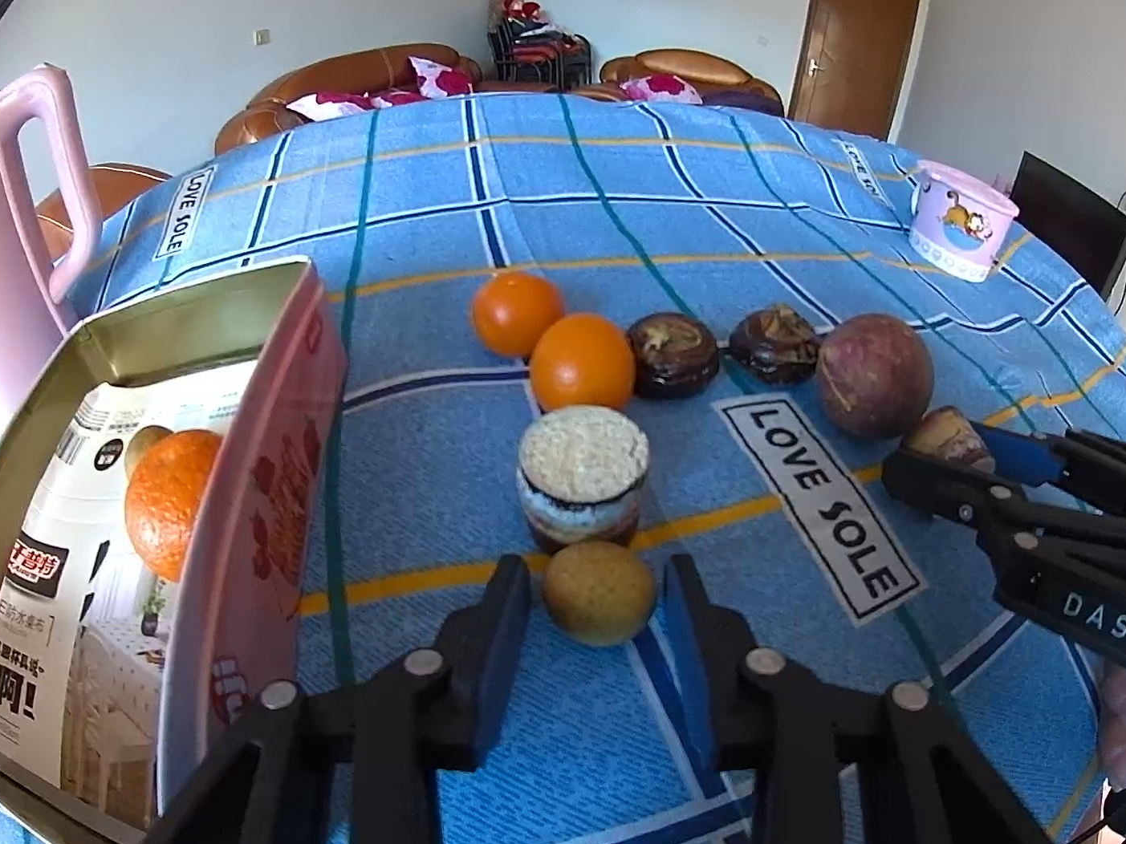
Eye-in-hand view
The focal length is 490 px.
Operator: Would the small round yellow-brown fruit make it through a 6 cm-wide passage?
1: Yes
2: No
Robot: 1
Operator: The blue checked tablecloth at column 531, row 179 from the small round yellow-brown fruit at column 599, row 594, distance?
1: 14.0 cm
2: 118.6 cm
3: 58.1 cm
4: 28.5 cm
Robot: 4
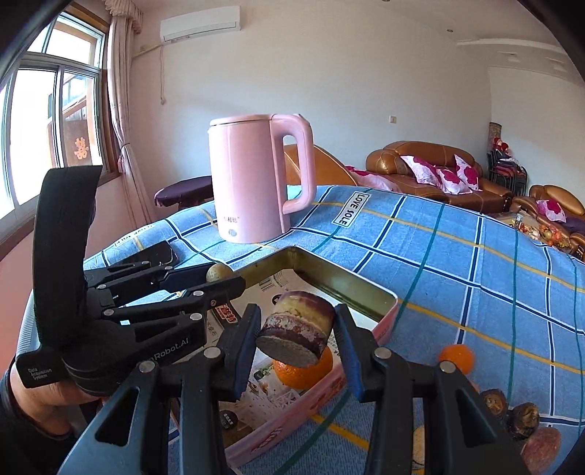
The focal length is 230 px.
Operator: Would the purple-and-cream sweet potato chunk make it through a 1.9 cm-wide passage?
1: Yes
2: No
Robot: 2
Operator: The purple-and-cream sweet potato chunk at column 297, row 332 from the orange at column 303, row 373, distance?
1: 5.0 cm
2: 10.0 cm
3: 7.1 cm
Robot: 3
